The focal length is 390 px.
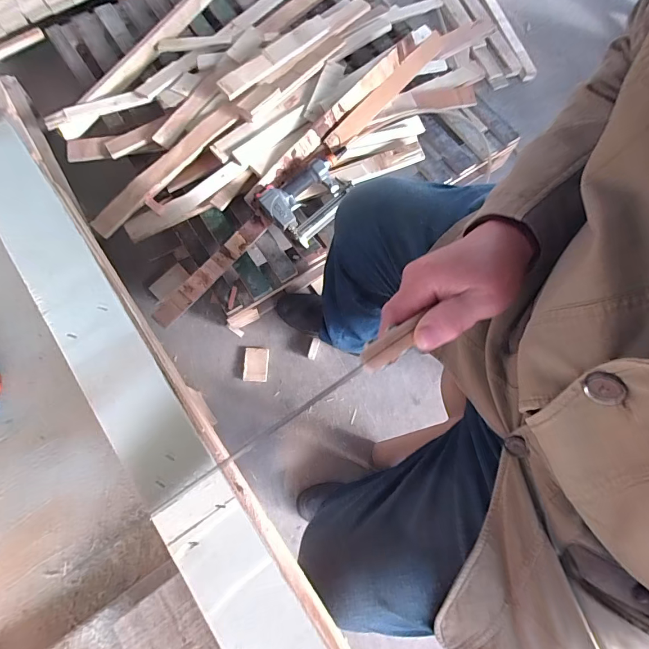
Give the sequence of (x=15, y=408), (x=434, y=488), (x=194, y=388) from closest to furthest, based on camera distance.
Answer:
(x=15, y=408) < (x=434, y=488) < (x=194, y=388)

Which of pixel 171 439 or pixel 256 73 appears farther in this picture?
pixel 256 73

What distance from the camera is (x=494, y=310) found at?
29.3 cm

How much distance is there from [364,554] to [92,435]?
12.19 inches

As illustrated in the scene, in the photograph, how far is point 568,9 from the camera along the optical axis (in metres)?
1.465

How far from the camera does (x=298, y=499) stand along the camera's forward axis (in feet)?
2.925

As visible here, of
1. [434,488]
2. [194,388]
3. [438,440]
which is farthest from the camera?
[194,388]

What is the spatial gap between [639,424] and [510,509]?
0.627ft

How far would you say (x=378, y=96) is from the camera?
101.9 centimetres

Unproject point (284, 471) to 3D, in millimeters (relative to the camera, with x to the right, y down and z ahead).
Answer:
(-92, 343, 909)

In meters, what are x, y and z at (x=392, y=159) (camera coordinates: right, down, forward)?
(0.174, -0.420, 0.992)

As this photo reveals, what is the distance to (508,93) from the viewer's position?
128.1 cm

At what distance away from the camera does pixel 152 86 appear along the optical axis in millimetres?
1033

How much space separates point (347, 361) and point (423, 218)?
0.551 metres

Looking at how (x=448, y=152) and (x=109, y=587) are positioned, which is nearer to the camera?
(x=109, y=587)

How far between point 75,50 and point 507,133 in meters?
1.303

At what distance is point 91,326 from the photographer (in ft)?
1.098

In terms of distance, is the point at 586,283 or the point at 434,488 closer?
the point at 586,283

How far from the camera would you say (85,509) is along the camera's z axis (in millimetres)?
336

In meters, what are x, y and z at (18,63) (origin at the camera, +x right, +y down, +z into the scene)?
(-0.873, -0.746, 1.113)

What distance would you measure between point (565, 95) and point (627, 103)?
1.358 meters

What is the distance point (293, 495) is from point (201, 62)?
1120 mm

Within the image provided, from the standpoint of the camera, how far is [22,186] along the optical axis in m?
0.374
